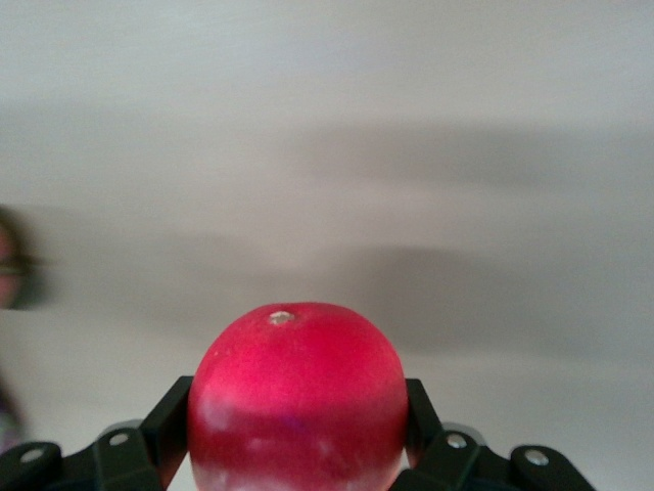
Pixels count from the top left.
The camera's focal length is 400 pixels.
The pomegranate at (297,400) lies roughly 0.054 m from the fingertips.
